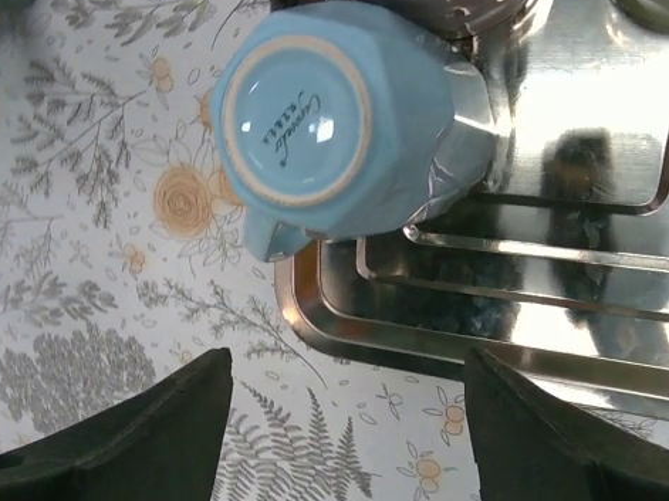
How much further along its pointing direction must the tool tip go to reach the level of the tray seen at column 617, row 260 (centimetres)? Format: JSON
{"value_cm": 8.3}
gripper to the handle seen at column 270, row 239: go left or go right? Format: JSON
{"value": "left"}
In this image, how far are the gripper's fingertips from the blue mug seen at column 352, row 118 (centimetres)? Format: JSON
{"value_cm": 6.6}
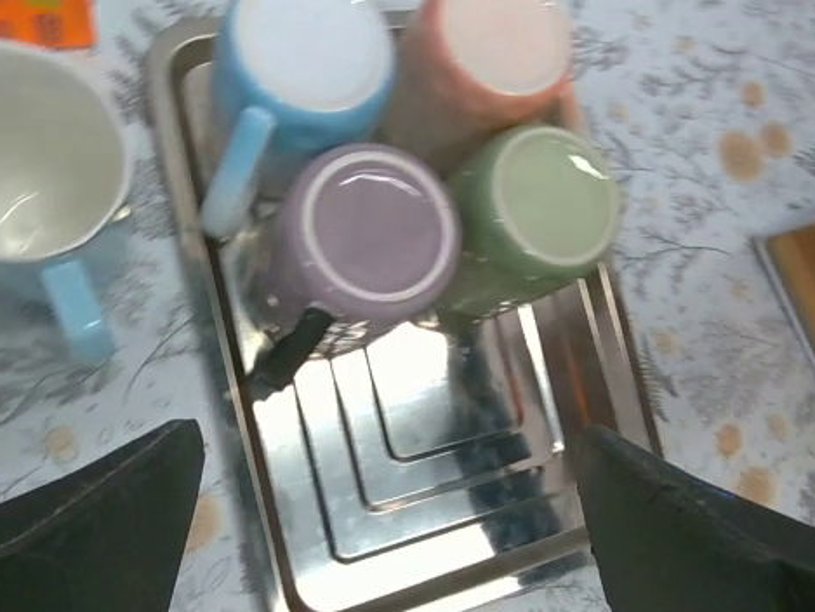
How much further along its pointing direction must the tool tip go to reach the level of the green mug seen at column 536, row 199 (centimetres)? Format: JSON
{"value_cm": 18.7}
gripper to the handle seen at column 230, row 192: go left or go right? Format: JSON
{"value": "left"}
In this image, how far are the gripper's fingertips from the metal tray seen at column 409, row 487 (centimetres)? Format: JSON
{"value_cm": 24.0}
